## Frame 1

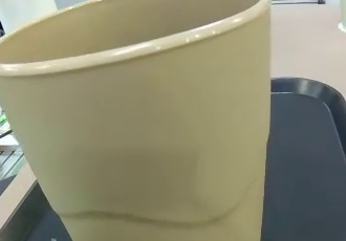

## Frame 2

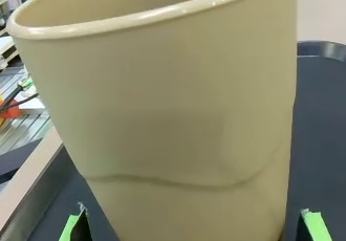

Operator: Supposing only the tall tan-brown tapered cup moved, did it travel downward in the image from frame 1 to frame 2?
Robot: No
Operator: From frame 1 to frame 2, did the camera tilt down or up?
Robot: Down
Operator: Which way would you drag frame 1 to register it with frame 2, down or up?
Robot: Up
